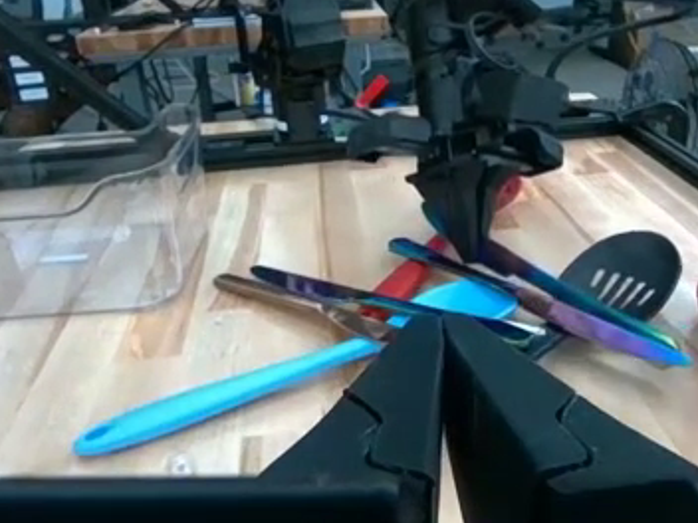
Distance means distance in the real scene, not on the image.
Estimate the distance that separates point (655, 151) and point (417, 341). 66.4 cm
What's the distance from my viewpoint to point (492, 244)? 45.0 cm
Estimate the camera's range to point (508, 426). 6.8 cm
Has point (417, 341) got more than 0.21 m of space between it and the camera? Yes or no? no
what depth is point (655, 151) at 66.2 cm
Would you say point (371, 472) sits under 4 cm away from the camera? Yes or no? no
